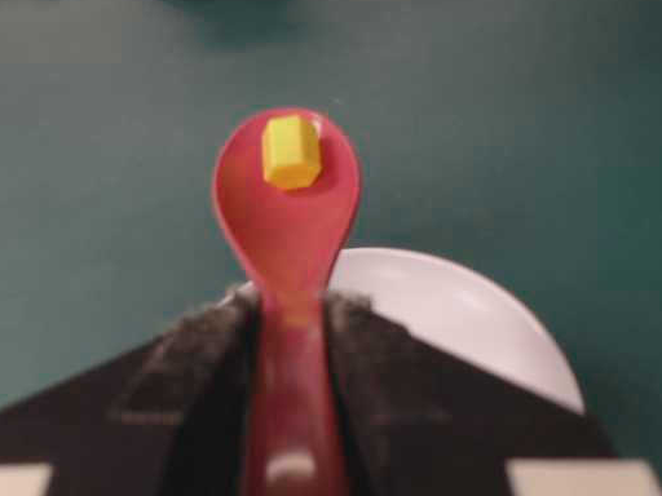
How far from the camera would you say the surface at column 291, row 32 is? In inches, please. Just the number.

20.2

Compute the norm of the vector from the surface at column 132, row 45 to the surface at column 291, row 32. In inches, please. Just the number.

4.0

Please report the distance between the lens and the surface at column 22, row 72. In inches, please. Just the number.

20.7

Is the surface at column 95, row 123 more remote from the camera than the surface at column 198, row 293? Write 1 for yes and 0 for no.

1

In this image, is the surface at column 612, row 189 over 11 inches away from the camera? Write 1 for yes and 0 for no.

1

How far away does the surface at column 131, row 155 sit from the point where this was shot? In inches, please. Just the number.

18.5

